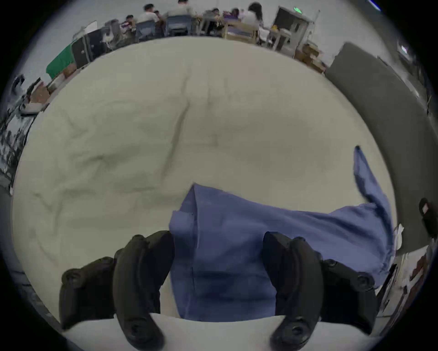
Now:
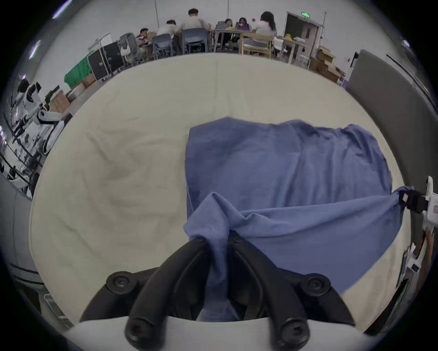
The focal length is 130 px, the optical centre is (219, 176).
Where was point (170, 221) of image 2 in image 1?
[108, 162]
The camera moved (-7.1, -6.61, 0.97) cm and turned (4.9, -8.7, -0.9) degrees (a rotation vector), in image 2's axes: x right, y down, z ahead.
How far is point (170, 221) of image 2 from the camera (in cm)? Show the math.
In image 1: (108, 162)
Lens distortion: too large to triangulate
Depth by eye: about 15.2 cm
